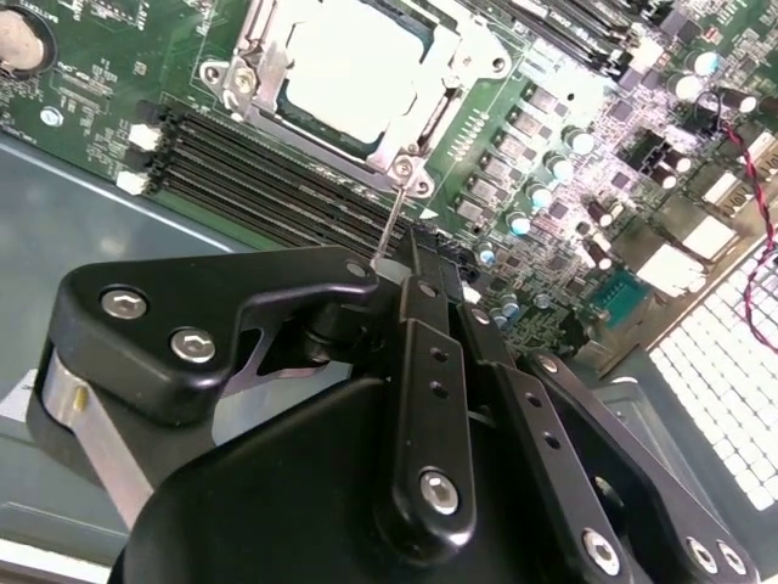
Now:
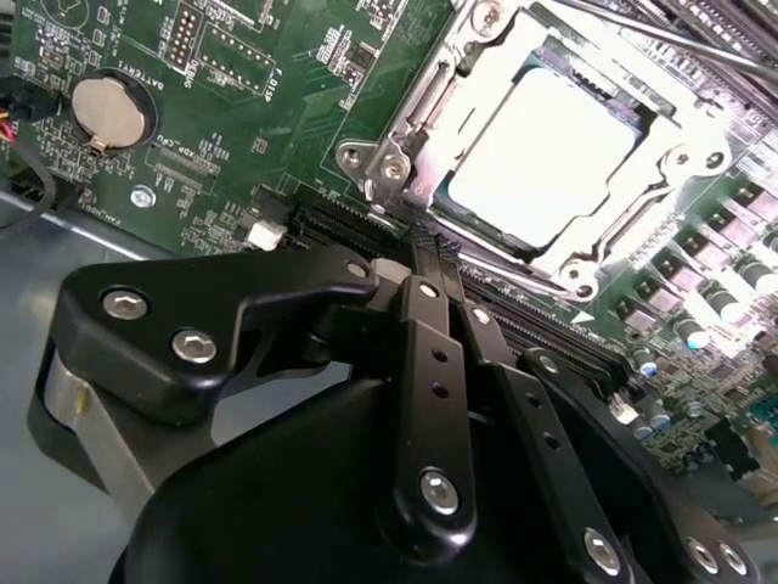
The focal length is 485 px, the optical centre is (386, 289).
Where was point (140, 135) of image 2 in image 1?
[41, 59]
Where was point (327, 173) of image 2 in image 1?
[196, 90]
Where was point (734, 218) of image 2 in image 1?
[522, 113]
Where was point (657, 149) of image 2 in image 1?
[444, 53]
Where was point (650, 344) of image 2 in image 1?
[491, 238]
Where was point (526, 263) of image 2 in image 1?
[365, 160]
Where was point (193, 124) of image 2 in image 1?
[85, 52]
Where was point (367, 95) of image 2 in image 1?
[218, 22]
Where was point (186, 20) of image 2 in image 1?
out of view
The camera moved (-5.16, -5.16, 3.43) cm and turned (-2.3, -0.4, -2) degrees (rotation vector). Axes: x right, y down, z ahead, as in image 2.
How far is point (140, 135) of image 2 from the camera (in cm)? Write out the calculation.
Same point in image 1: (41, 59)
Lens distortion: small
Corrected for the turn = (41, 59) rotated by (2.3, 0.4, 2) degrees = (48, 24)
Parallax in y = 24 - 135 = -111 px
Pixels from centre = 24 - 289 = -265 px
Depth = (focal length · move down - pixels from centre · move ahead) / parallax = (485 · (-5.16) - (-265) · 3.43) / (-111) = (-2502.6 - (-908.95)) / (-111) = -1593.65 / (-111) = 14.4 cm
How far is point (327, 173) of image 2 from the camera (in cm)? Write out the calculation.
Same point in image 1: (196, 90)
Lens distortion: small
Corrected for the turn = (196, 90) rotated by (2.3, 0.4, 2) degrees = (204, 61)
Parallax in x = 204 - 327 = -123 px
Pixels from centre = 204 - 386 = -182 px
Depth = (focal length · move right - pixels from centre · move ahead) / parallax = (485 · (-5.16) - (-182) · 3.43) / (-123) = (-2502.6 - (-624.26)) / (-123) = -1878.34 / (-123) = 15.3 cm
